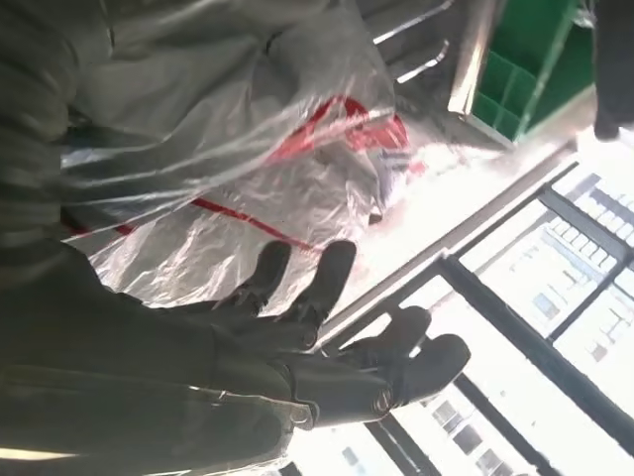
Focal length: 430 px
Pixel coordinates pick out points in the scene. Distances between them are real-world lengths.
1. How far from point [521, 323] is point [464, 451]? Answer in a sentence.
My estimate is 0.87 m.
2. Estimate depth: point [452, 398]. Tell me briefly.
2.62 m.
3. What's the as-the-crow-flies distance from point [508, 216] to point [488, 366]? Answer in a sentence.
The distance is about 1.18 m.
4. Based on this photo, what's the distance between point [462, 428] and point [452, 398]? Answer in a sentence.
It's about 0.19 m.
